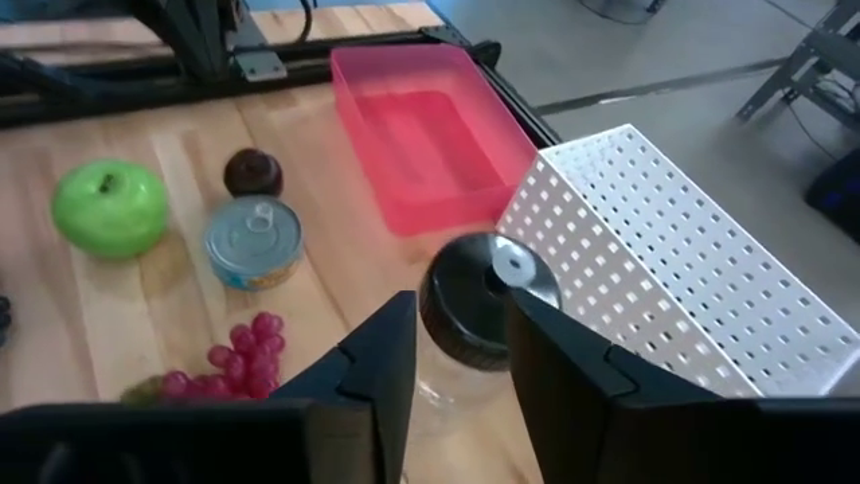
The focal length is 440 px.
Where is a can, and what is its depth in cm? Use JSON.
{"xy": [251, 239], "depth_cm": 38.7}
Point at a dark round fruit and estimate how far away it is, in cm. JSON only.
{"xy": [251, 170], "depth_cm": 41.5}
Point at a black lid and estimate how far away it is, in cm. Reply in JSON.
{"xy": [485, 264], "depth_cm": 20.4}
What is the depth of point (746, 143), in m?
2.49
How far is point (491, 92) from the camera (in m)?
0.55
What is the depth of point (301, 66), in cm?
57.7
